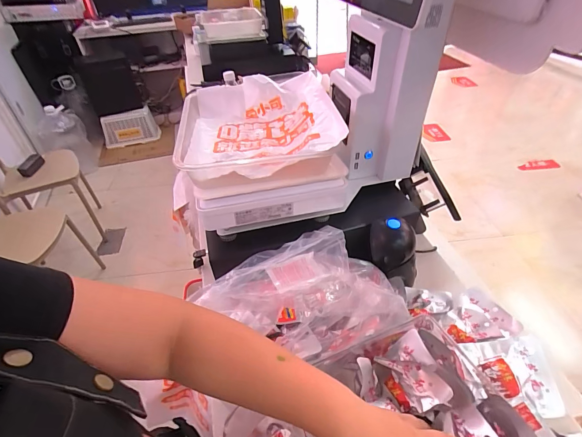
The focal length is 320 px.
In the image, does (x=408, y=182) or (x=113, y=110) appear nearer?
(x=408, y=182)

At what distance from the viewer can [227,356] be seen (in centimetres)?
31.2

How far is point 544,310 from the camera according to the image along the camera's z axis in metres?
1.34

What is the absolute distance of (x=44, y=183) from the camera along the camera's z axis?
5.208 feet

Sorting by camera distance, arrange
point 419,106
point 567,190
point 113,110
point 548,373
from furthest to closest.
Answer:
point 113,110 > point 567,190 > point 419,106 > point 548,373

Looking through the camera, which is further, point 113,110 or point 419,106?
point 113,110

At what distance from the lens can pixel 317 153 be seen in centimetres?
47.8

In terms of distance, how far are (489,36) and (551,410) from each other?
51.9 centimetres

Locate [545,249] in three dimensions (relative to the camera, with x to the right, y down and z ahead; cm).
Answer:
(119.3, 14.4, 150.5)

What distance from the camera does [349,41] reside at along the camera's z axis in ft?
1.94

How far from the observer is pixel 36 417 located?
17.4cm

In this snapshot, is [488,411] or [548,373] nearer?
[488,411]

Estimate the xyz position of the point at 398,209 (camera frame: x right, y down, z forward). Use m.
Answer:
(0.203, -0.017, 0.606)

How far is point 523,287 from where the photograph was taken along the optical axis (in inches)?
55.43

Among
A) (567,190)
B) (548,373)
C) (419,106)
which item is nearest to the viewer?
(548,373)

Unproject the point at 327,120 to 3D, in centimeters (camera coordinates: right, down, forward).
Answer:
(6.4, -16.9, 55.3)

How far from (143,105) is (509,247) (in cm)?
263.3

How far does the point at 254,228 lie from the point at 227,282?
18.0cm

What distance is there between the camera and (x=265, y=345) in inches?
12.48

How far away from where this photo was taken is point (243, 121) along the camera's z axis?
0.69 meters

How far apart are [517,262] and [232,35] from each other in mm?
1647

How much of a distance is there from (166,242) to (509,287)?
1.71m

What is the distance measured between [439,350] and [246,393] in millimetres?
242
